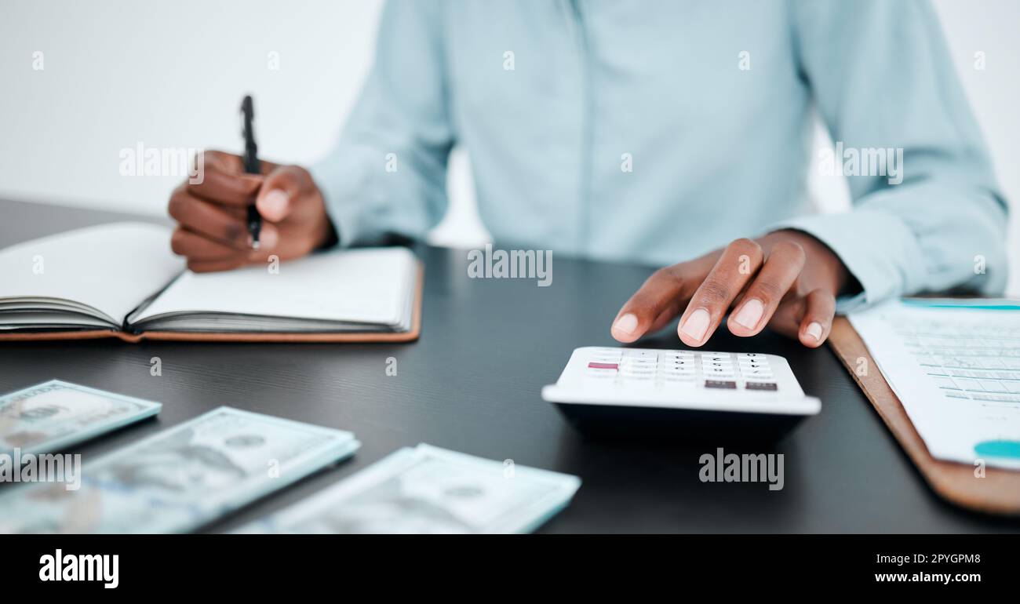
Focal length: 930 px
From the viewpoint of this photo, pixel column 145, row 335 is 18.1 inches away.
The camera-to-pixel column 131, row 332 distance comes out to 18.3 inches.
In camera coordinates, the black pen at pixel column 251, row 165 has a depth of 23.8 inches.
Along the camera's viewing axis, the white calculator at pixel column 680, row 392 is 13.5 inches out.
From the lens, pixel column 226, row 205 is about 22.3 inches away.
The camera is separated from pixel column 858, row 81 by 25.1 inches.
